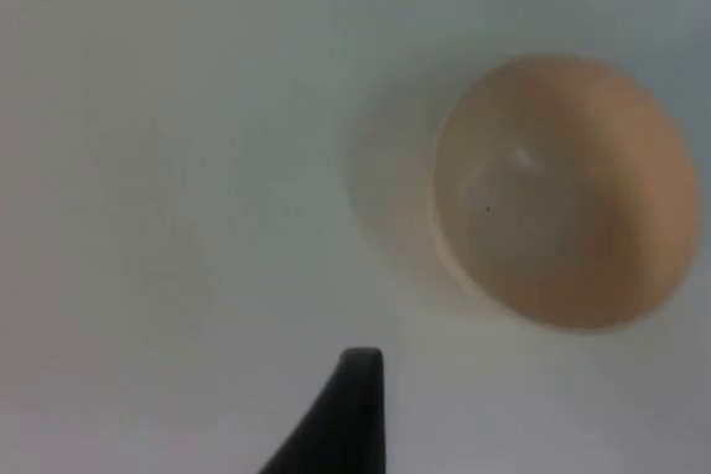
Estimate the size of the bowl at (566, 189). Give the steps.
Real span: about 14.4 cm
Edge pixels: (429, 173), (698, 209)
Span in the image = sqrt((698 - 429)^2 + (209 - 173)^2) = 271 px
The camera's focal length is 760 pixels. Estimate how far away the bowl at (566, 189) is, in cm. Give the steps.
Distance = focal length * real span / span in the image = 760 * 14.4 / 271 = 40.4 cm
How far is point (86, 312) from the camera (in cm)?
37.3
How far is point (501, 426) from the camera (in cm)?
40.6
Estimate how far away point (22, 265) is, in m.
0.373
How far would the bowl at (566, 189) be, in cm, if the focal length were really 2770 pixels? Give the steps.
Distance = focal length * real span / span in the image = 2770 * 14.4 / 271 = 147.2 cm
